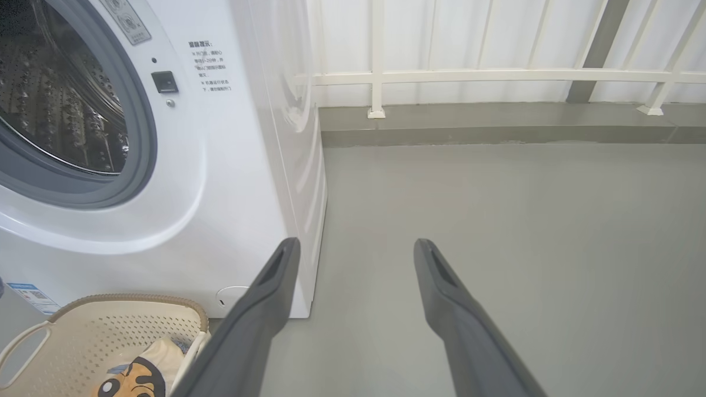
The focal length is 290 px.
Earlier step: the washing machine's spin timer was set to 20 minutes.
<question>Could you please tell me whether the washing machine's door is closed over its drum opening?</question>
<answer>No, the drum opening is uncovered.</answer>
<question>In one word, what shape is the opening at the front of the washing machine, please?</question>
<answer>Round</answer>
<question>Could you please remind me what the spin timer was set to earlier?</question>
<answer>20 minutes</answer>
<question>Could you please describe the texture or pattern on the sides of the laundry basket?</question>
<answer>The basket's sides are covered with many small holes.</answer>
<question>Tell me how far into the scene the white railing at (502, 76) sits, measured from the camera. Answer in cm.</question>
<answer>116</answer>
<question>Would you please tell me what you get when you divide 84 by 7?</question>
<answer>It is 12.</answer>
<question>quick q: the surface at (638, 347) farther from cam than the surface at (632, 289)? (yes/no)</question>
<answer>No.</answer>
